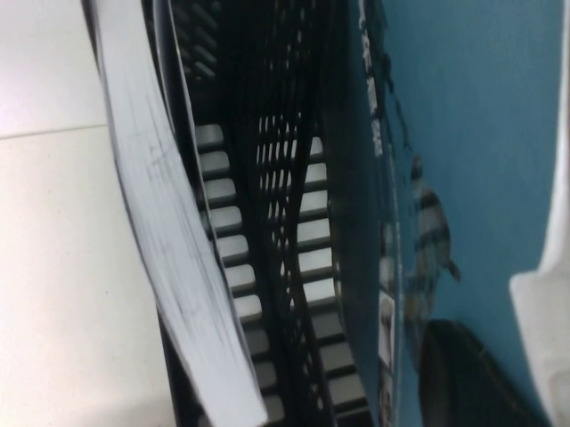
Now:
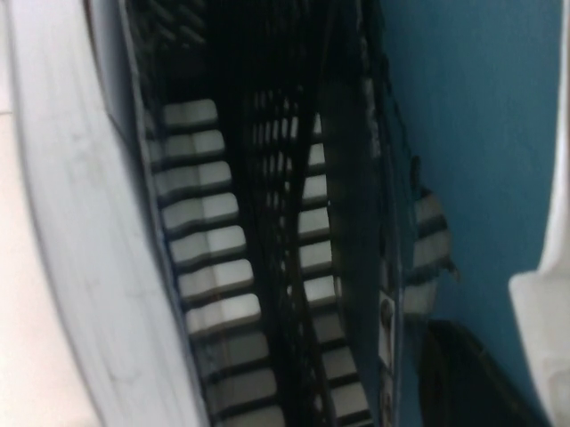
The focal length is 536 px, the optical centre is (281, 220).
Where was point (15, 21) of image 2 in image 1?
[107, 67]
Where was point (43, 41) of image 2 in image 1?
[127, 81]
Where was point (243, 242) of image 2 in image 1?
[246, 249]
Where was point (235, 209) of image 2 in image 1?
[239, 220]
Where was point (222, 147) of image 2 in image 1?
[227, 166]
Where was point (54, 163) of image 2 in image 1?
[138, 166]
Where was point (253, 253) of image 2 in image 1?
[255, 259]
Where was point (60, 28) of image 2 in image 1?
[138, 72]
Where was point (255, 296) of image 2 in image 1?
[257, 297]
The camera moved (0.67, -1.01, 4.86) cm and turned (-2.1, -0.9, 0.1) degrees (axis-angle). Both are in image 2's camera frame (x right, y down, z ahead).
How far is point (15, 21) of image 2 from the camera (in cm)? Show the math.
Same point in image 1: (107, 67)
Lens distortion: small
Without the rotation = (107, 67) rotated by (2.1, 0.9, -0.1) degrees = (114, 47)
Disparity in x = 114 - 15 = 99 px
Pixels from centre = 114 - 281 = -167 px
Depth = (focal length * move right - pixels from centre * move ahead) / disparity = (536 * 0.67 - (-167) * 4.86) / 99 = (359.12 - (-811.62)) / 99 = 1170.74 / 99 = 11.8 cm
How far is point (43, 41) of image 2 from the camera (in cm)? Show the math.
Same point in image 1: (127, 81)
Lens distortion: small
Without the rotation = (127, 81) rotated by (2.1, 0.9, -0.1) degrees = (134, 61)
Disparity in x = 134 - 43 = 91 px
Pixels from centre = 134 - 281 = -147 px
Depth = (focal length * move right - pixels from centre * move ahead) / disparity = (536 * 0.67 - (-147) * 4.86) / 91 = (359.12 - (-714.42)) / 91 = 1073.54 / 91 = 11.8 cm
